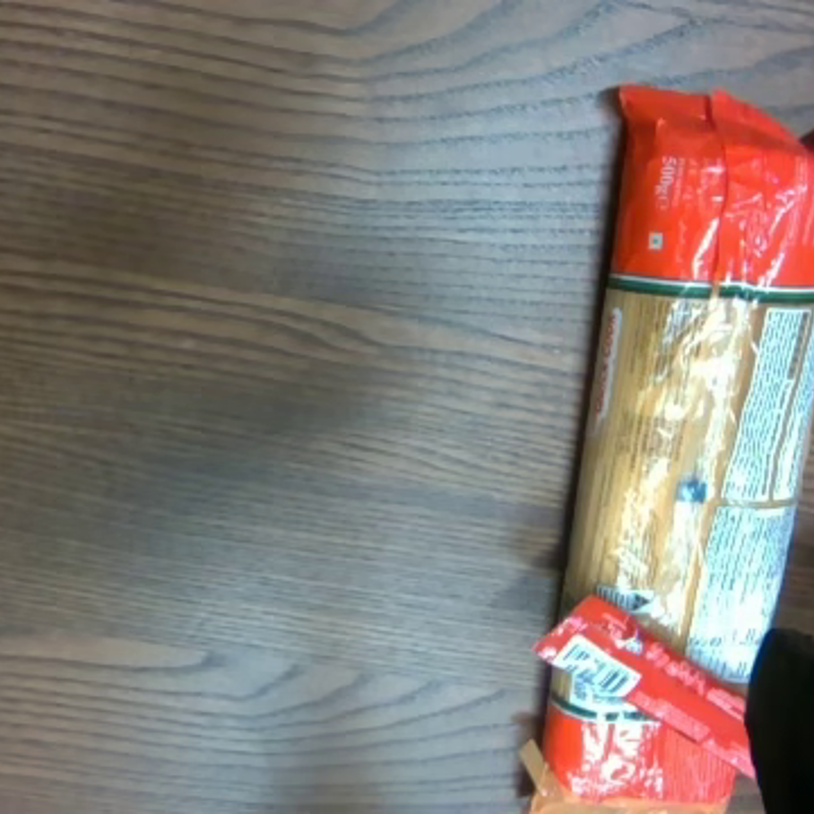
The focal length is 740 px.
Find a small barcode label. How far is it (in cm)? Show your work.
Pixel: (595, 668)
Endpoints: (562, 650), (627, 692)
Apparent size = √((627 - 562)² + (692 - 650)²) = 77 px
Real size ≈ 3.1 cm
Depth = focal length × real size / apparent size = 740 × 3.1 / 77 = 29.8 cm
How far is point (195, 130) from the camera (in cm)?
27.0
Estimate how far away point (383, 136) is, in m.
0.271
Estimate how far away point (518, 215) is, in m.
0.279
